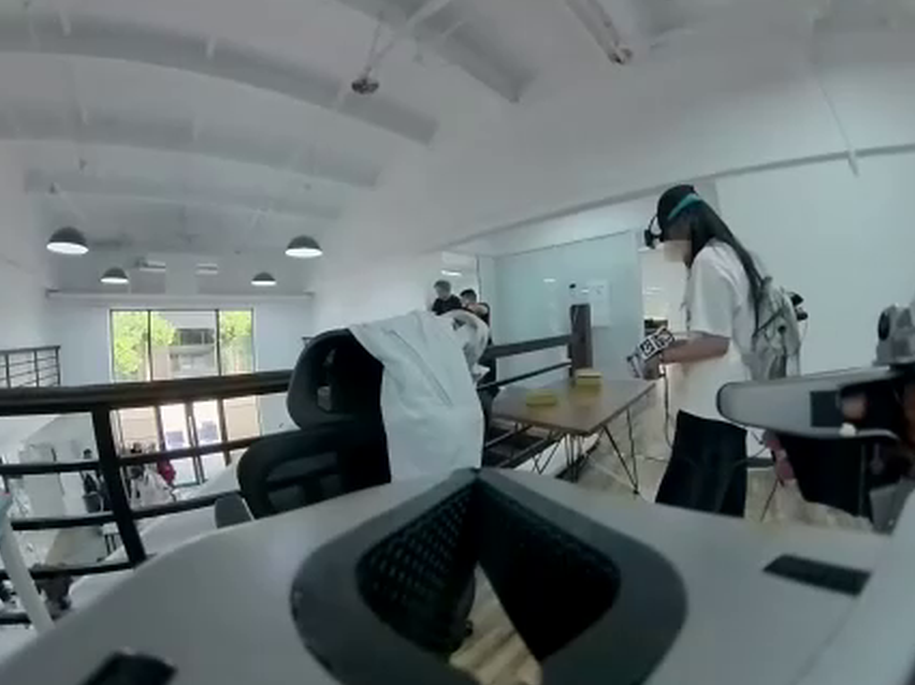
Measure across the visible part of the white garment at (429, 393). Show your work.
Real size: about 14.2 cm
Endpoints: (380, 407), (474, 381)
Size in pixels = sqrt((474 - 380)^2 + (407 - 381)^2) = 98 px
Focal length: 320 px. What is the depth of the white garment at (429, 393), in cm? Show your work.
Depth = focal length * real size / size in pixels = 320 * 14.2 / 98 = 46.4 cm
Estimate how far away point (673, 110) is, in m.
2.315
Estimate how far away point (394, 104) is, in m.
3.548
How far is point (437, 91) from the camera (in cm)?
338.4
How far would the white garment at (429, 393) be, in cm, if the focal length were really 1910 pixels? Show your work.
Depth = focal length * real size / size in pixels = 1910 * 14.2 / 98 = 276.8 cm
